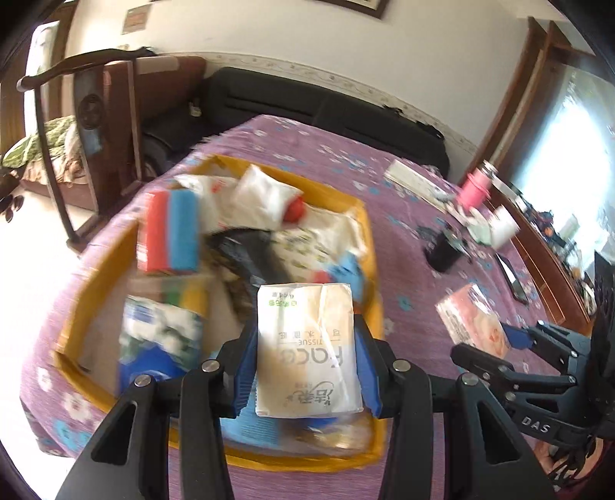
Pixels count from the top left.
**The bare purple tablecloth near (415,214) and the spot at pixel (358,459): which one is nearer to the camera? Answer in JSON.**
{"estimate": "spot at pixel (358,459)"}

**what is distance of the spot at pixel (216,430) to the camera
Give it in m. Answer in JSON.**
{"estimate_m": 0.049}

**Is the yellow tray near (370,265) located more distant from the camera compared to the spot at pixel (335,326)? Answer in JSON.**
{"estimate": true}

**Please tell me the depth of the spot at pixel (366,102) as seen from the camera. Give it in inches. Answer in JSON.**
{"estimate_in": 53.7}

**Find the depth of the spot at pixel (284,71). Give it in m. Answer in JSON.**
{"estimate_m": 1.313}

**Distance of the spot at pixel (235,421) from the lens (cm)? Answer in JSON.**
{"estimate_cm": 10.4}

